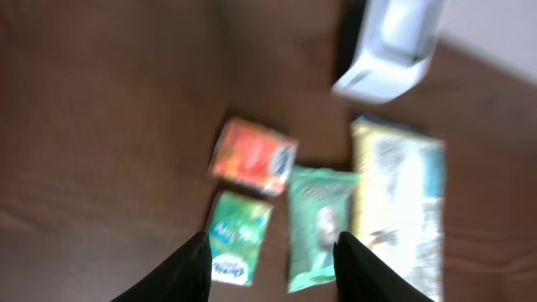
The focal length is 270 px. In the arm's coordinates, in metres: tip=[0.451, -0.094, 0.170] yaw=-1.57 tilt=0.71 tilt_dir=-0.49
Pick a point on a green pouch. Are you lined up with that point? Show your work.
Green pouch: pixel (321, 187)
Going straight down, the gripper lands at: (198, 212)
Offset right in the image ≈ 0.116 m
Offset up in the image ≈ 0.026 m
Image right, in the arm's axes = (cos(yaw), sin(yaw)) = (cos(-1.57), sin(-1.57)) = (0.001, -1.000)
Image up, in the arm's axes = (-sin(yaw), cos(yaw)) = (1.000, 0.001)
Move = offset right × image right + offset up × image up = 0.116 × (0.001, -1.000) + 0.026 × (1.000, 0.001) = (0.026, -0.116) m
Goal = tip + move = (0.451, -0.094) + (0.026, -0.116) = (0.477, -0.210) m
Length of the move = √(0.026² + (-0.116)²) = 0.119 m
Lined up (within 0.02 m)? 0.119 ≥ 0.02, so no
